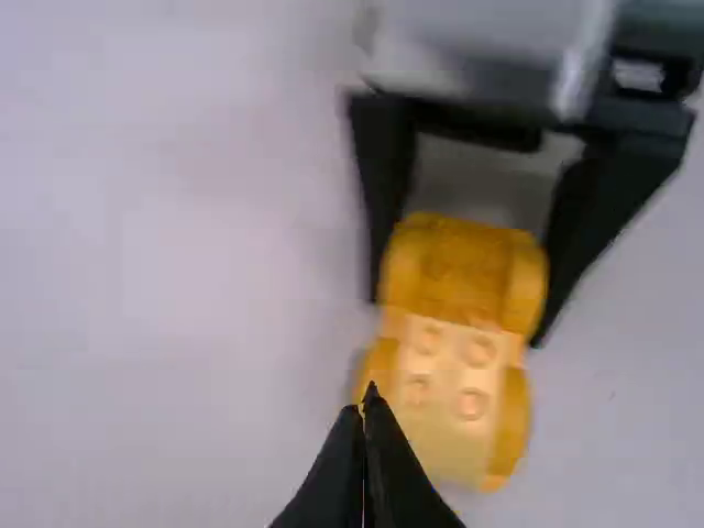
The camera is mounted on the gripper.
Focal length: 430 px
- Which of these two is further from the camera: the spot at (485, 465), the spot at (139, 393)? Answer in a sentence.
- The spot at (139, 393) is further.
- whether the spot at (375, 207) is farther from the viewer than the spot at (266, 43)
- no
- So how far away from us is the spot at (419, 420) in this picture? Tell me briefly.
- 138mm, roughly.
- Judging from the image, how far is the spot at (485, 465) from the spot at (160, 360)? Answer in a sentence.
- I'd say 146mm.
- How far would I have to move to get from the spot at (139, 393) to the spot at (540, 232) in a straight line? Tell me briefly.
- Roughly 197mm in a straight line.
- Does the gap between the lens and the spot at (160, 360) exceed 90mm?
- yes
